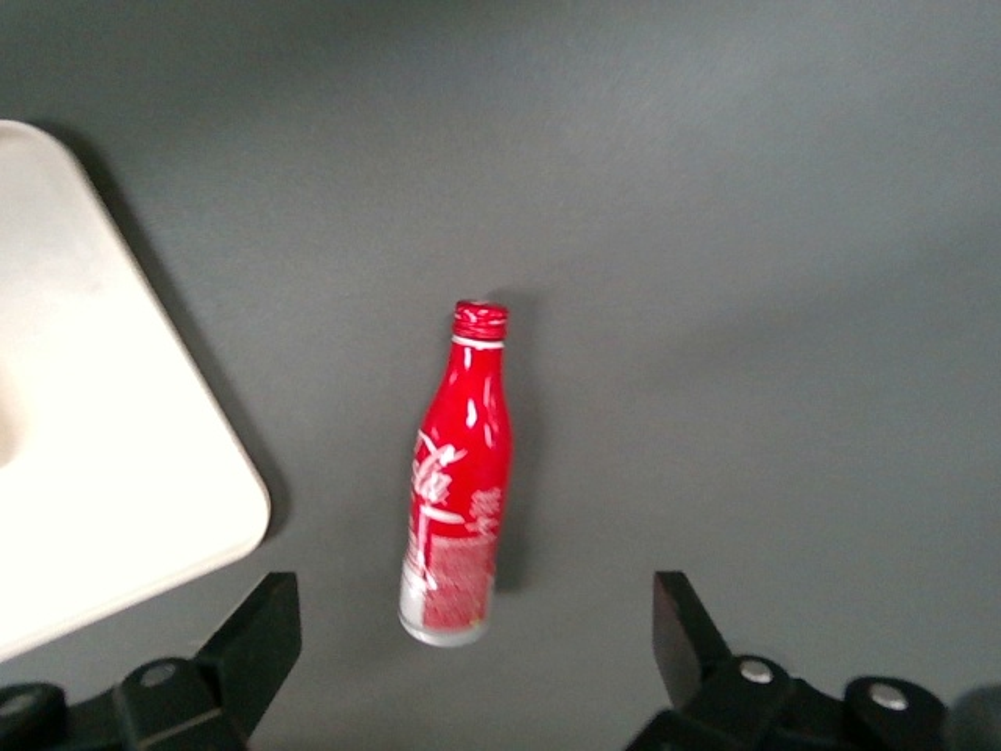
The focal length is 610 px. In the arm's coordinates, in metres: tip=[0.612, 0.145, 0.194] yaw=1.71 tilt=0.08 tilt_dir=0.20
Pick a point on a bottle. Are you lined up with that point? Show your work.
Bottle: at (463, 437)
Spot straight below the gripper: (487, 421)
Gap right in the image ≈ -0.012 m
Gap up in the image ≈ -0.006 m
Image right, in the arm's axes = (cos(yaw), sin(yaw)) = (cos(1.71), sin(1.71)) = (-0.139, 0.990)
Image up, in the arm's axes = (-sin(yaw), cos(yaw)) = (-0.990, -0.139)
Move = gap right × image right + gap up × image up = -0.012 × (-0.139, 0.990) + (-0.006) × (-0.990, -0.139) = (0.008, -0.011) m
Target = tip + move = (0.612, 0.145) + (0.008, -0.011) = (0.620, 0.134) m
Length of the move = √(0.008² + (-0.011)²) = 0.014 m
Lined up (within 0.02 m)? 0.014 < 0.02, so yes
